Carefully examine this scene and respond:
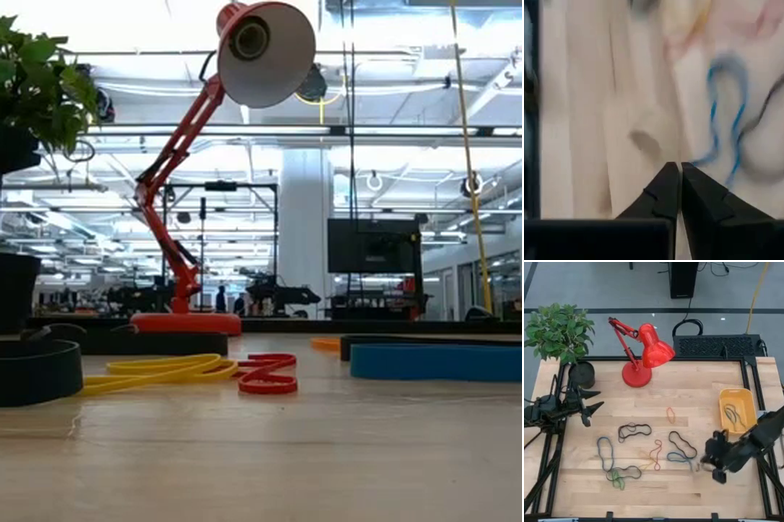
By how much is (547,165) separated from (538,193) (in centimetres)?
3.3

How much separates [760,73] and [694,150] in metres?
0.106

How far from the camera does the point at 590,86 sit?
0.300 m

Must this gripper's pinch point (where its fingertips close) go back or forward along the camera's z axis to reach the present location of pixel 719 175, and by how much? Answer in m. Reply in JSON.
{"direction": "forward", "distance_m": 0.114}

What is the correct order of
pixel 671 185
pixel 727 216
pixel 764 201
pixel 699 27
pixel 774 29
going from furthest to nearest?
pixel 699 27, pixel 774 29, pixel 764 201, pixel 671 185, pixel 727 216

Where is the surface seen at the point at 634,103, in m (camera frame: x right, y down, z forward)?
(-0.023, -0.031, 0.273)

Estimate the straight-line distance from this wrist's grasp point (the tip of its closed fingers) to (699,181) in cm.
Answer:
2.6

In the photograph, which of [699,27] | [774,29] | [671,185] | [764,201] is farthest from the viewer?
[699,27]

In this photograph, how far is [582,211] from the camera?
25.1cm

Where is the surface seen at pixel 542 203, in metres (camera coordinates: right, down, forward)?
(-0.129, 0.085, 0.268)

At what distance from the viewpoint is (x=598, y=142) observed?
271 millimetres

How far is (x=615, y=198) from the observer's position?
0.246 metres

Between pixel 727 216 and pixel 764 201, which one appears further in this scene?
pixel 764 201

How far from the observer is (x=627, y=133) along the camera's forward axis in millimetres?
264

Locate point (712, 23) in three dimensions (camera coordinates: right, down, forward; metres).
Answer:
(0.069, -0.126, 0.276)

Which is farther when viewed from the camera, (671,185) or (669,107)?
(669,107)

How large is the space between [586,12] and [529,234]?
37.1cm

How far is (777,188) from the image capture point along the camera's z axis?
20.6 cm

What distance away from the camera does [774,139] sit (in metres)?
0.219

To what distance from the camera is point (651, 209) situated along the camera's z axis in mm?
63

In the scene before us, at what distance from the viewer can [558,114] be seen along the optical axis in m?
0.301

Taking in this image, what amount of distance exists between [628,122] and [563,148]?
0.287 ft

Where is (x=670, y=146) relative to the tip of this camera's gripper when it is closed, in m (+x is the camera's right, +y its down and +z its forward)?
(0.006, -0.001, 0.136)

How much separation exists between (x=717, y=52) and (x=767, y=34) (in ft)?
0.180

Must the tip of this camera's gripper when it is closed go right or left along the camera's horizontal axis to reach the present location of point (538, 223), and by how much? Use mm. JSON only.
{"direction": "left", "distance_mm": 28}

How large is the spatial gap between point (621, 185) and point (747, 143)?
135 millimetres

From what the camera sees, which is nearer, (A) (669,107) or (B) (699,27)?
(A) (669,107)
